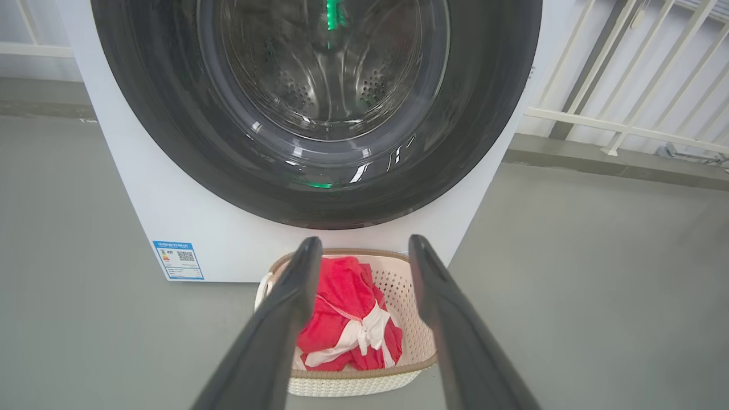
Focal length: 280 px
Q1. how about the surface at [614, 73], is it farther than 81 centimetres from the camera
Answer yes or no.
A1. Yes

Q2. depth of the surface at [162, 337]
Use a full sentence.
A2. Looking through the camera, the surface at [162, 337] is about 48.3 centimetres away.

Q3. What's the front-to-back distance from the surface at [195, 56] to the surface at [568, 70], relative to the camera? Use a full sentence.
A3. The surface at [568, 70] sits deeper in the scene than the surface at [195, 56], by 94.2 centimetres.

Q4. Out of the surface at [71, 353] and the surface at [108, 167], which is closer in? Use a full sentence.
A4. Between the surface at [71, 353] and the surface at [108, 167], the lens is nearest to the surface at [71, 353].

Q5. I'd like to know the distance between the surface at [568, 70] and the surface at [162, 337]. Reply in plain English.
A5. Straight-line distance, the surface at [568, 70] to the surface at [162, 337]: 176.1 centimetres.

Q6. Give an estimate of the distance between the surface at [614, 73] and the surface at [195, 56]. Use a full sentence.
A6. From the surface at [614, 73] to the surface at [195, 56] it is 175.9 centimetres.

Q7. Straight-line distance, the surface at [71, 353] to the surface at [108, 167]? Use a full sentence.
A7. The Euclidean distance from the surface at [71, 353] to the surface at [108, 167] measures 59.9 centimetres.

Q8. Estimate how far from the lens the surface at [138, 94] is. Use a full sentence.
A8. The scene depth at the surface at [138, 94] is 31.1 centimetres.

